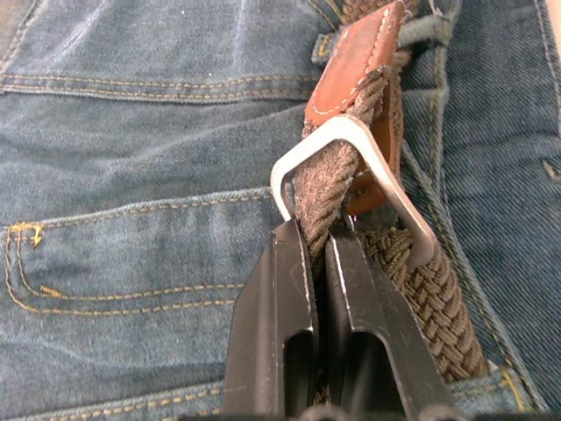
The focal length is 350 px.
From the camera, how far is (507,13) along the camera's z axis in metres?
0.136

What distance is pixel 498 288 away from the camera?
0.105m

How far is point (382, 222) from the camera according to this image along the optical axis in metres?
0.093

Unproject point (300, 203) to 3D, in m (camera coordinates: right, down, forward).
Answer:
(0.005, -0.002, 0.092)

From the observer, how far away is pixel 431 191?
0.110 meters

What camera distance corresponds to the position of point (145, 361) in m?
0.117

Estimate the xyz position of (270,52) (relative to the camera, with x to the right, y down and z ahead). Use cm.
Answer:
(-0.5, -6.9, 14.9)

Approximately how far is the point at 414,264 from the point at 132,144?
12.4cm

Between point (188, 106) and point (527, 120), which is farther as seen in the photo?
point (188, 106)

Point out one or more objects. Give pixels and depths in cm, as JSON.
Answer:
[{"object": "silver buckle", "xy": [394, 188], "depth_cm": 8.1}]

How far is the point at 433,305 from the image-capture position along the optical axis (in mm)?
84

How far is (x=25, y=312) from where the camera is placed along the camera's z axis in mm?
132

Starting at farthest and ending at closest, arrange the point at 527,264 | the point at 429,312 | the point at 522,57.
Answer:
the point at 522,57
the point at 527,264
the point at 429,312

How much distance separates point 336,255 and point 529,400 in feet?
0.225

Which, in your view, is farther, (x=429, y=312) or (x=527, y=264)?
(x=527, y=264)

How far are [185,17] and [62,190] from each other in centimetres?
10.3

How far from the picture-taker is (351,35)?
10.7cm

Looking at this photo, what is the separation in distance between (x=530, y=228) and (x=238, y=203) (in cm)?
9.6
